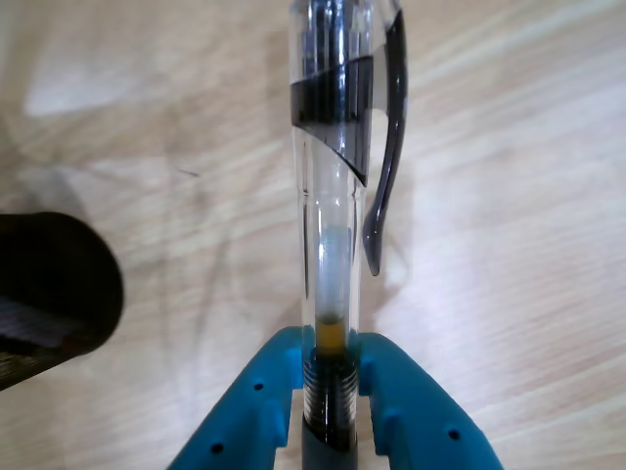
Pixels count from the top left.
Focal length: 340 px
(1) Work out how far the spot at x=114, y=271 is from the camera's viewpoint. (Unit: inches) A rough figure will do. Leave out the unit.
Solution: 8
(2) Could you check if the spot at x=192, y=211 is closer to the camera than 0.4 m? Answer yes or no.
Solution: Yes.
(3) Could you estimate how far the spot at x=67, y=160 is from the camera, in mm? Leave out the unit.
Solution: 199
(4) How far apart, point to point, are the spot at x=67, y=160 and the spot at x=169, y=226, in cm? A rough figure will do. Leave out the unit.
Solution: 8
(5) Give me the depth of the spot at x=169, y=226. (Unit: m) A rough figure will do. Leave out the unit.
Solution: 0.19
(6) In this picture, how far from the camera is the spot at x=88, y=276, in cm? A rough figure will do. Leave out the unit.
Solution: 19
